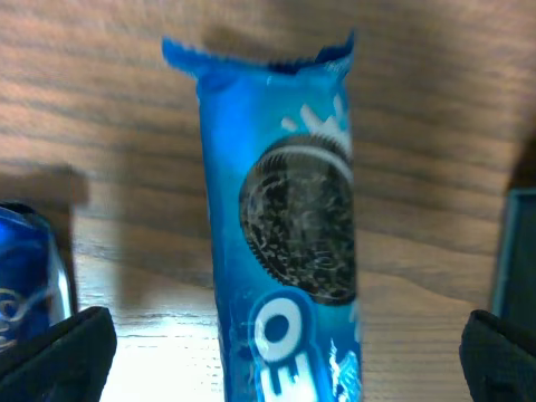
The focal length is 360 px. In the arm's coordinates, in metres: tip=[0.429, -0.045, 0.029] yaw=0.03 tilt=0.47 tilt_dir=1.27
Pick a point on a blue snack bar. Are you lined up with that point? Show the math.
Blue snack bar: pixel (274, 104)
Spot straight below the gripper: (281, 329)
Gap right in the picture ≈ -0.003 m
Gap up in the picture ≈ 0.057 m
Picture right, in the arm's axes = (cos(yaw), sin(yaw)) = (cos(0.03), sin(0.03)) = (1.000, 0.030)
Picture up, in the arm's axes = (-sin(yaw), cos(yaw)) = (-0.030, 1.000)
Move = gap right × picture right + gap up × picture up = -0.003 × (1.000, 0.030) + 0.057 × (-0.030, 1.000) = (-0.005, 0.057) m
Target = tip + move = (0.429, -0.045) + (-0.005, 0.057) = (0.424, 0.012) m
Distance to move = √((-0.005)² + 0.057²) = 0.057 m
Lined up (within 0.02 m)? 0.057 ≥ 0.02, so no
